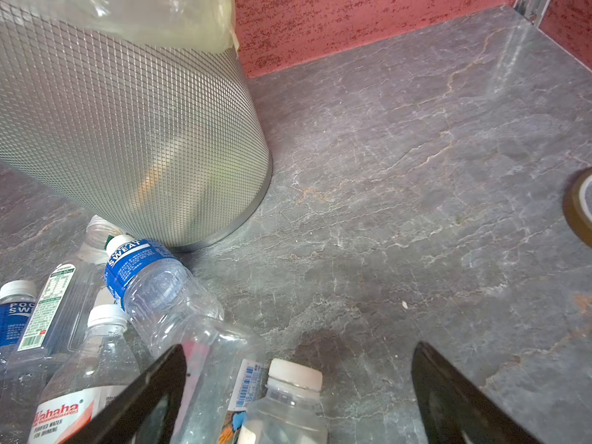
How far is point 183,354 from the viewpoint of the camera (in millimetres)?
96

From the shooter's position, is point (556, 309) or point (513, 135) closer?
point (556, 309)

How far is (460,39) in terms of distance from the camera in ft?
1.280

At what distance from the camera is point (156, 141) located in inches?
7.72

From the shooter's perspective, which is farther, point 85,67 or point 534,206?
point 534,206

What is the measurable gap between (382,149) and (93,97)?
0.288m

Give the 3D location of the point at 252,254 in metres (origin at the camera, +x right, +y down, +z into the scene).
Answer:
(-0.049, 0.034, 0.286)

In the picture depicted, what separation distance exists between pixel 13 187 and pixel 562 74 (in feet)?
3.071

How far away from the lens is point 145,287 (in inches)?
8.79

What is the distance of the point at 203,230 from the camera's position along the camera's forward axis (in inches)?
11.16

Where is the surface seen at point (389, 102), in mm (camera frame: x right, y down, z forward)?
(136, -163, 358)

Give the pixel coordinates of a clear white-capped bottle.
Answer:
[287, 407]

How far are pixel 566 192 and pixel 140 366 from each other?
44.5 cm

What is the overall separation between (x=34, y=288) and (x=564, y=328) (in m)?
0.533

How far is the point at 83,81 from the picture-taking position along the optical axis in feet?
0.486

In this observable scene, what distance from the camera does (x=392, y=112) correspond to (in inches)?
13.63

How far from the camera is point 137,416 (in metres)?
0.069

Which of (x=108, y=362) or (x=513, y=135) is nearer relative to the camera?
(x=108, y=362)
